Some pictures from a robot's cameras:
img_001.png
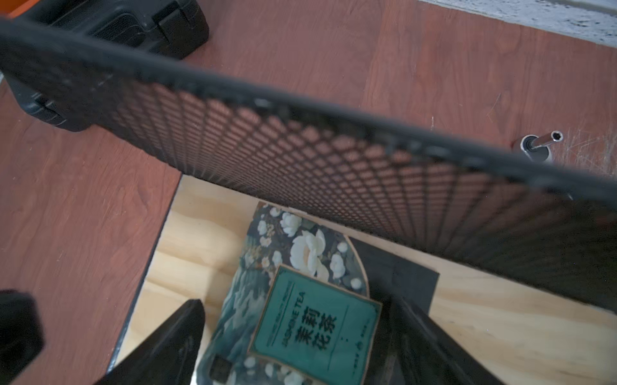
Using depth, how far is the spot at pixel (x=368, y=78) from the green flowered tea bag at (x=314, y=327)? Around 30.5 cm
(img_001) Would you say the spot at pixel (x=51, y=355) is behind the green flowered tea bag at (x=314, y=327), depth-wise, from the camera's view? Yes
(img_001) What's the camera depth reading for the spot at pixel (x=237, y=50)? Around 31.1 cm
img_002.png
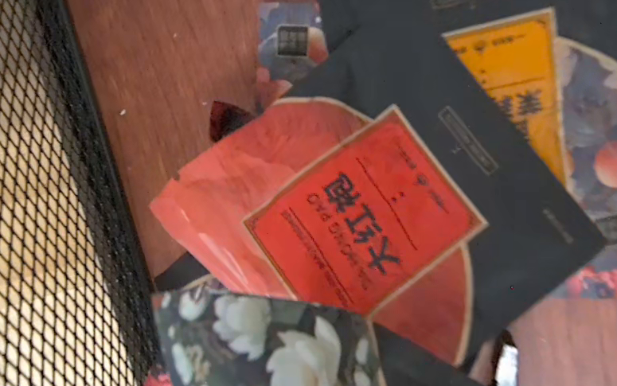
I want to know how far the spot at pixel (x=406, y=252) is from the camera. Around 13.1 cm
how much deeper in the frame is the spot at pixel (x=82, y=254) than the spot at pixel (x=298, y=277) Around 4.9 cm
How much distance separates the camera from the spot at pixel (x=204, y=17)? Around 17.1 cm
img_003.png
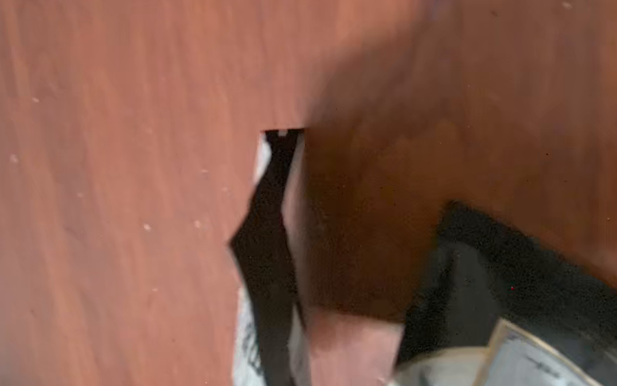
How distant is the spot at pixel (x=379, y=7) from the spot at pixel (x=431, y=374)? Around 7.9 cm
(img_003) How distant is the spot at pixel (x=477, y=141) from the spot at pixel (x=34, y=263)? Around 25.3 cm
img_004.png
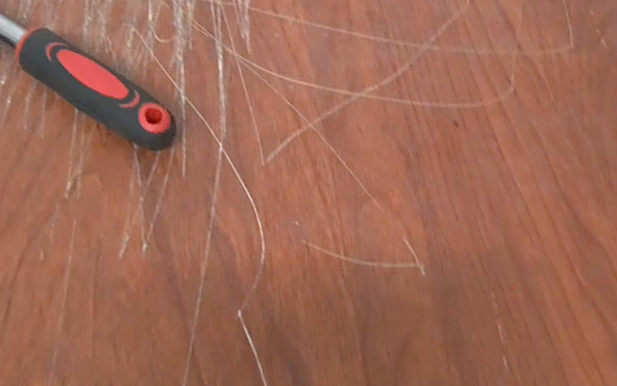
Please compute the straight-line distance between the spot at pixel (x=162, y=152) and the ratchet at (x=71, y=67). Around 4.0 cm
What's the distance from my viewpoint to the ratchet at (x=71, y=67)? Around 18.6 cm
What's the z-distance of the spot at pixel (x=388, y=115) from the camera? Around 20.6 cm
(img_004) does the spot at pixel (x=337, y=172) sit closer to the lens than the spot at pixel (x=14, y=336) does No
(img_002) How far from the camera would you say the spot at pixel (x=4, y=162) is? Around 18.1 cm
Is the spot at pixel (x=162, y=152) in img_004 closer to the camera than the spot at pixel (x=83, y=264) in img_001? Yes
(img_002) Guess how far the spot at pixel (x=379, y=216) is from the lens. Around 13.2 cm
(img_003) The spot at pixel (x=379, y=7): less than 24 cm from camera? Yes
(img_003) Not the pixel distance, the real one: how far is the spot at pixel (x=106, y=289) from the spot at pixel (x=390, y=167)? Around 16.3 cm
